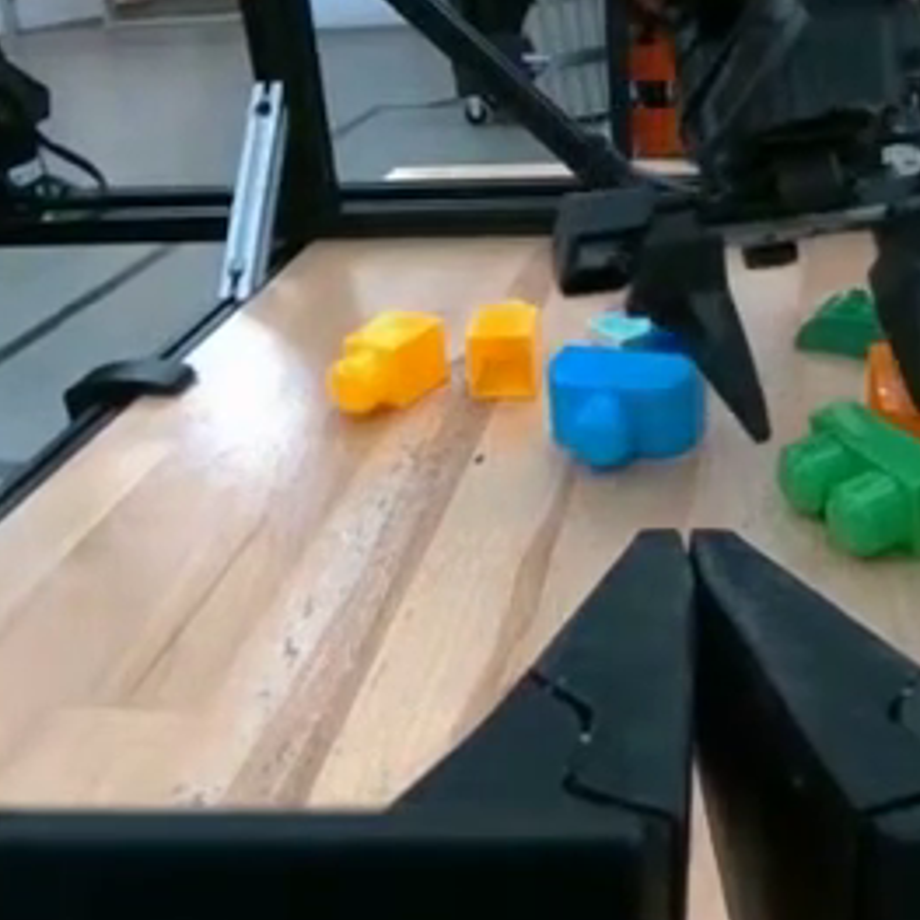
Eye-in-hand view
**Which way, left or right, should the blue brick at x=620, y=390 be dragged across the image to reach the small yellow plastic brick at x=390, y=372? Answer in JSON.**
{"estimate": "left"}

**With the gripper camera view in mind, would the blue brick at x=620, y=390 be wider than 3.5 inches? Answer in JSON.**
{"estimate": false}

